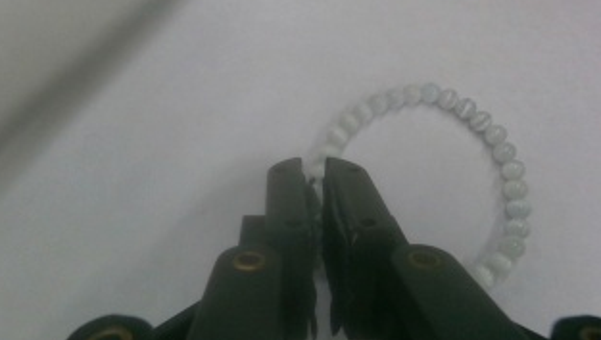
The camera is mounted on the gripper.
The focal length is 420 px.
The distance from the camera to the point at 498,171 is 13 cm.
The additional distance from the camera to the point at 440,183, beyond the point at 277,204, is 4 cm.
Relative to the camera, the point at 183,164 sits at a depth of 11 cm.
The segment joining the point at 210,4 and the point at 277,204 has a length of 9 cm.
